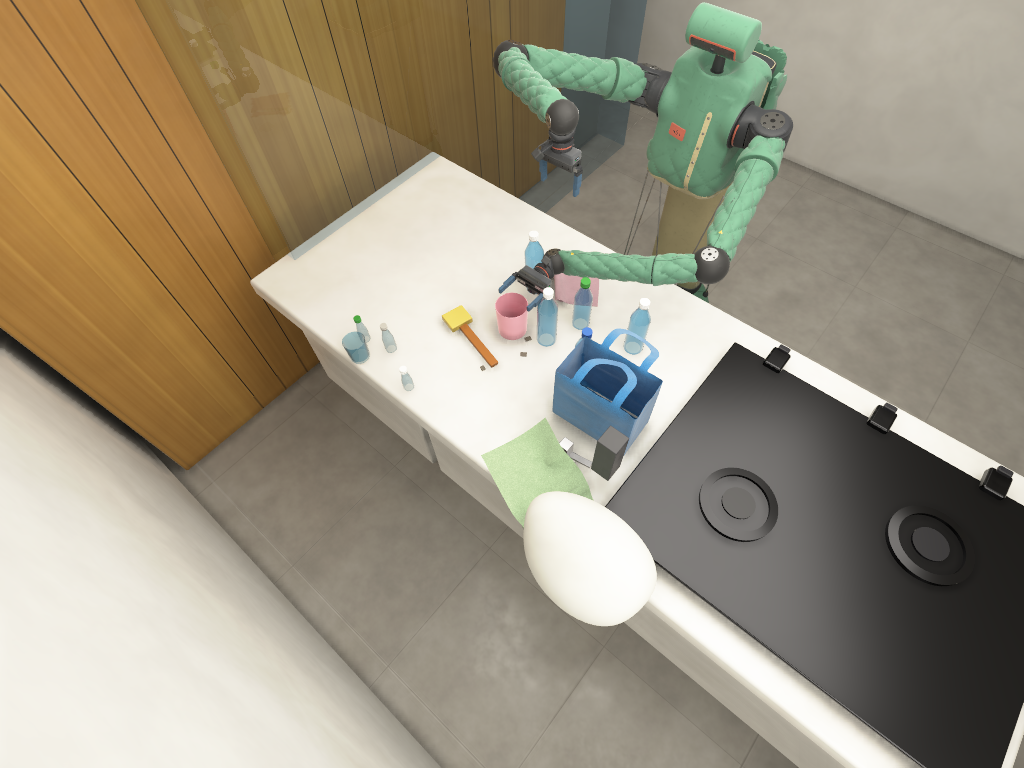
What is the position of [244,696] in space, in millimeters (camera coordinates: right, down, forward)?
(-475, 555, 1002)

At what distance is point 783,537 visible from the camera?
1.526 metres

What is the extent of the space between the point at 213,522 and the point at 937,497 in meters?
2.630

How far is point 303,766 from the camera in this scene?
0.956 m

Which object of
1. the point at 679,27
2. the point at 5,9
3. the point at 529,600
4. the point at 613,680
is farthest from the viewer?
the point at 679,27

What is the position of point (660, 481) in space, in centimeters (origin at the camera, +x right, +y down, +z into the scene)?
(42.6, 28.0, 162.0)

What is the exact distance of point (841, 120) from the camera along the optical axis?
3358mm

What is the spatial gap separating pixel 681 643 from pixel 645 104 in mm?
1873

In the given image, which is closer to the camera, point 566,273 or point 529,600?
point 566,273

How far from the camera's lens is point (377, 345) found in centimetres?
196.4

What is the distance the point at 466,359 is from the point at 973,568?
153.7 cm

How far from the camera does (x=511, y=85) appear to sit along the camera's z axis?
168.5 centimetres

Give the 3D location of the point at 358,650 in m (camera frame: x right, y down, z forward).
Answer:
(-0.609, 1.058, 2.241)

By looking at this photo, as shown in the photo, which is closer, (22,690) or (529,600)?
(22,690)

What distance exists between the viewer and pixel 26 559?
29.89 inches

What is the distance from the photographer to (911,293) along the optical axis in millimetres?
3117

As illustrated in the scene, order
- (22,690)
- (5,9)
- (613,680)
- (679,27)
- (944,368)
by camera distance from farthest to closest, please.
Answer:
1. (679,27)
2. (944,368)
3. (613,680)
4. (5,9)
5. (22,690)

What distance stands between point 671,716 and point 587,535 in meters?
1.189

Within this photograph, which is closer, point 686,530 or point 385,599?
point 686,530

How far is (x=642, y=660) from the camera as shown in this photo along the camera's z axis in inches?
86.42

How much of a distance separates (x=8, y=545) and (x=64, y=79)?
139.7 centimetres

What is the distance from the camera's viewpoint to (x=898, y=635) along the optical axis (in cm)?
139.2

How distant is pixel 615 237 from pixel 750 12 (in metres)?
1.498
